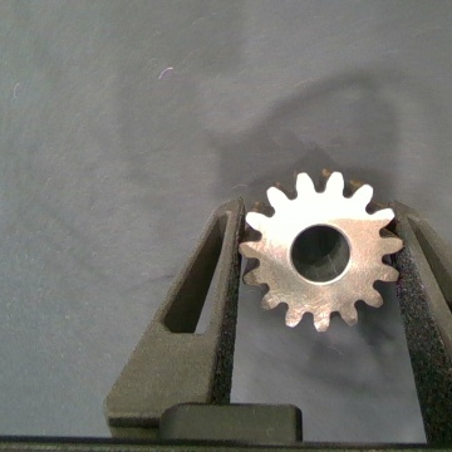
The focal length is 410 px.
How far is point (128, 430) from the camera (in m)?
0.064
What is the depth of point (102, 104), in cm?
13.5
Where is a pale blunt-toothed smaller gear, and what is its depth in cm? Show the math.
Position in the image: (306, 281)
Edges: (274, 187), (358, 299)
Span in the image = √((358 − 274)² + (299 − 187)²) = 140 px
Real span ≈ 3.8 cm
Depth = focal length × real span / span in the image = 410 × 3.8 / 140 = 11.1 cm
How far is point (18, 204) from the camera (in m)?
0.141
